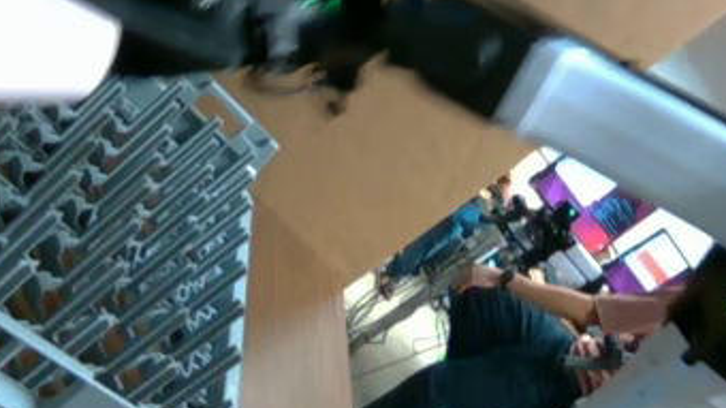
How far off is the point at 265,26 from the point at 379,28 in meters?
0.076

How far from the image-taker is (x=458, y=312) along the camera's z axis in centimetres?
218.3

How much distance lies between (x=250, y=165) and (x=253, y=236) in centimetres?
10.4

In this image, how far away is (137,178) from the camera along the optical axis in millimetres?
615

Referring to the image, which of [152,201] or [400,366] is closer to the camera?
[152,201]

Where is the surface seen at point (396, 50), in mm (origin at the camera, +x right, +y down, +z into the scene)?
(17, -79, 366)

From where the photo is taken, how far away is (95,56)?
0.858 ft

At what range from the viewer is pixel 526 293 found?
215.0cm

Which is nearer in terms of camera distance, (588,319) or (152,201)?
(152,201)

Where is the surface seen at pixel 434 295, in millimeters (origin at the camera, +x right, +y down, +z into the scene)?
(300, 390, 2923)

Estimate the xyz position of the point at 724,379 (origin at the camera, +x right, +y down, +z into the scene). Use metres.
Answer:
(0.219, 0.106, 0.417)

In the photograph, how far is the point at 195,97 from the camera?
0.765 meters

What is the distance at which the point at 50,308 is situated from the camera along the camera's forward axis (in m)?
0.497

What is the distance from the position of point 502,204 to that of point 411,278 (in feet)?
1.926

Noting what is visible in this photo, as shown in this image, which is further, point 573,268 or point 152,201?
point 573,268

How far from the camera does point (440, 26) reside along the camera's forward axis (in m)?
0.361

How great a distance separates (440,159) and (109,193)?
47.1cm

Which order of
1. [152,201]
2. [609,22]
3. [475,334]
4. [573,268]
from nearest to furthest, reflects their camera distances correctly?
1. [152,201]
2. [609,22]
3. [475,334]
4. [573,268]

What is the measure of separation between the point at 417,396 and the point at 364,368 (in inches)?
37.37

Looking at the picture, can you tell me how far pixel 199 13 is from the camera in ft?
0.930

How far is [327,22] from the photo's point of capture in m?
0.366

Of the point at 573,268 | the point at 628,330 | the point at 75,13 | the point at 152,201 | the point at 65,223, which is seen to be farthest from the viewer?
the point at 573,268

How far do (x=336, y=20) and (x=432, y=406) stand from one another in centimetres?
174.1
